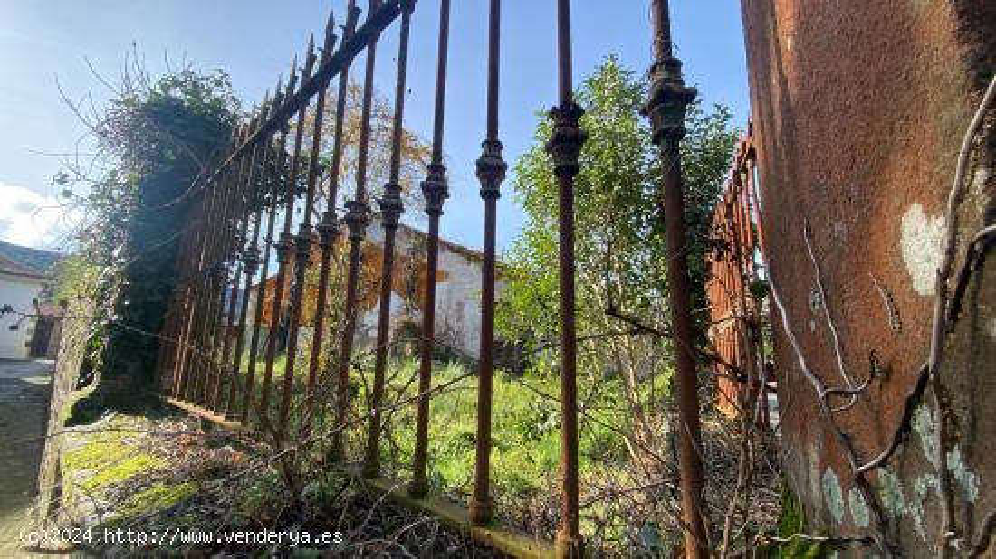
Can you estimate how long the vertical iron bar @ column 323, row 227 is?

1.85 m

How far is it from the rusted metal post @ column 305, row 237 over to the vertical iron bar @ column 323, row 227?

0.23 m

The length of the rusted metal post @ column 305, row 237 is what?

1.88 m

